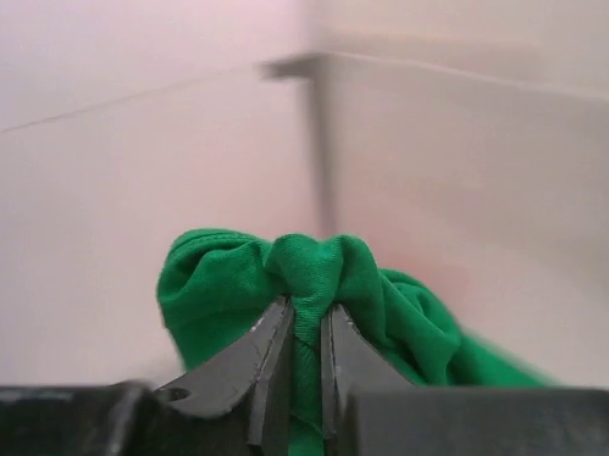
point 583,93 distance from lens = 0.555 metres
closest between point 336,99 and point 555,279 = point 555,279
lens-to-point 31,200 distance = 0.750 metres
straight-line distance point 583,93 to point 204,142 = 0.589 metres
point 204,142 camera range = 0.858 metres
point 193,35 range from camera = 0.781 metres
